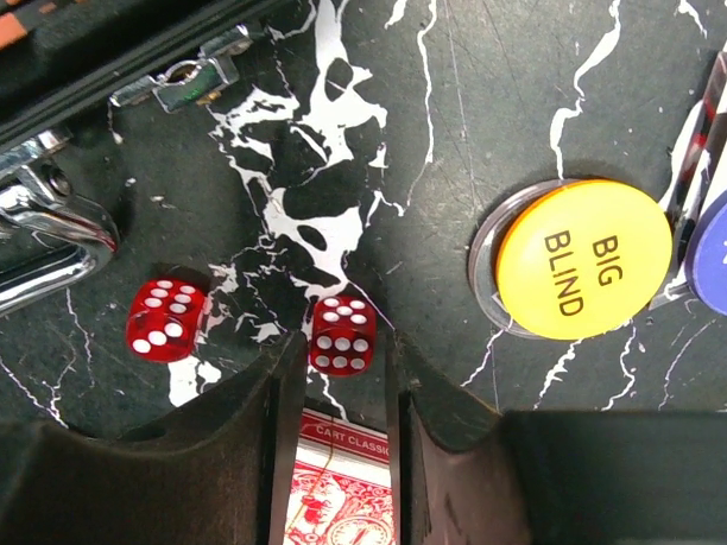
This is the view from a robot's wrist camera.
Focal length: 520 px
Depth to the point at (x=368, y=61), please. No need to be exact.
125 millimeters
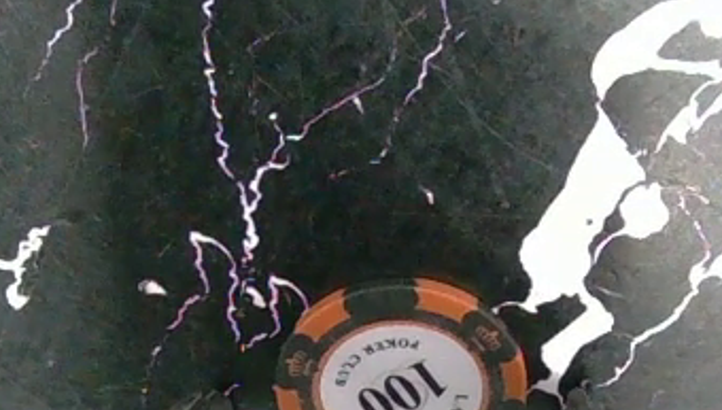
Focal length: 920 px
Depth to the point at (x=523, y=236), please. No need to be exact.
134 millimeters
